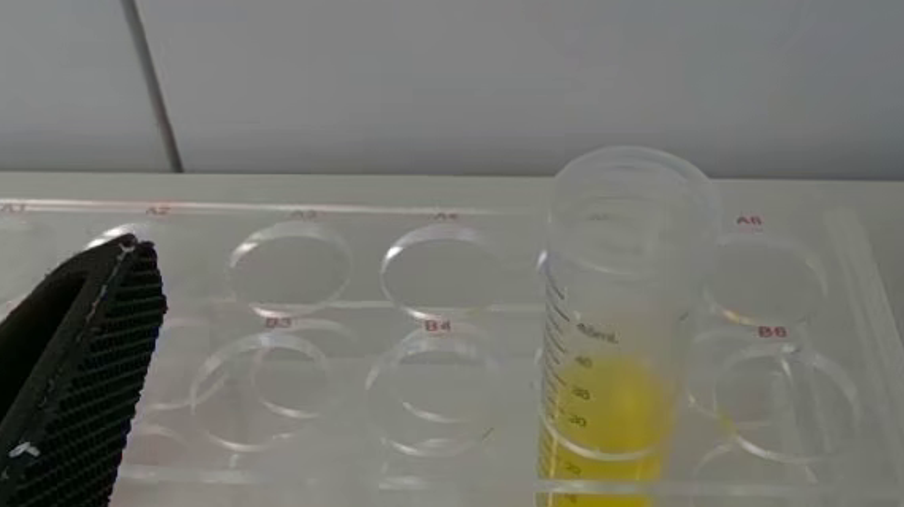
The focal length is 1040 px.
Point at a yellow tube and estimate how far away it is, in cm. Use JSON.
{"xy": [606, 433], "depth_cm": 20.2}
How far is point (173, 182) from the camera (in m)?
0.38
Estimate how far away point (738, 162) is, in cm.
37.7
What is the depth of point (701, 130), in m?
0.37
